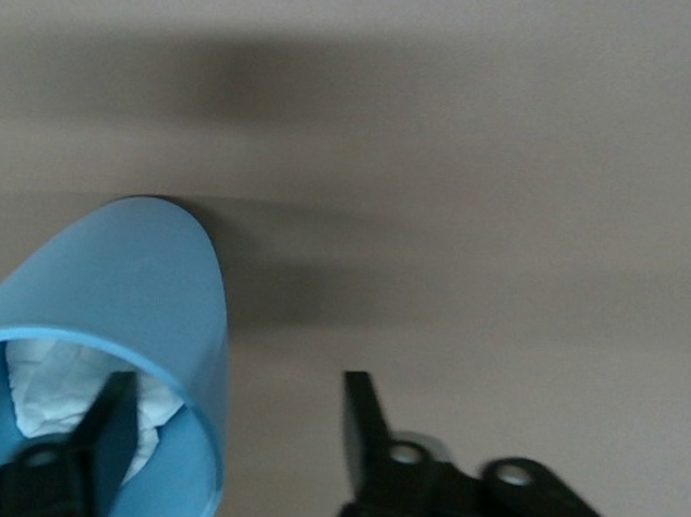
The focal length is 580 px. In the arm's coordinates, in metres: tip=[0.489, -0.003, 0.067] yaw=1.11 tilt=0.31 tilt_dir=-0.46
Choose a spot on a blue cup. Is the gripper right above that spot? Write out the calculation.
Blue cup: pixel (126, 285)
Spot straight below the gripper: (239, 399)
Gap right in the picture ≈ -0.027 m
Gap up in the picture ≈ 0.038 m
Picture right, in the arm's axes = (cos(yaw), sin(yaw)) = (cos(1.11), sin(1.11)) = (0.445, 0.896)
Picture up, in the arm's axes = (-sin(yaw), cos(yaw)) = (-0.896, 0.445)
Move = gap right * picture right + gap up * picture up = -0.027 * (0.445, 0.896) + 0.038 * (-0.896, 0.445) = (-0.046, -0.007) m
Goal = tip + move = (0.489, -0.003) + (-0.046, -0.007) = (0.443, -0.010) m
Distance to move = sqrt((-0.046)^2 + (-0.007)^2) = 0.047 m
Lined up (within 0.02 m)? 0.047 >= 0.02, so no
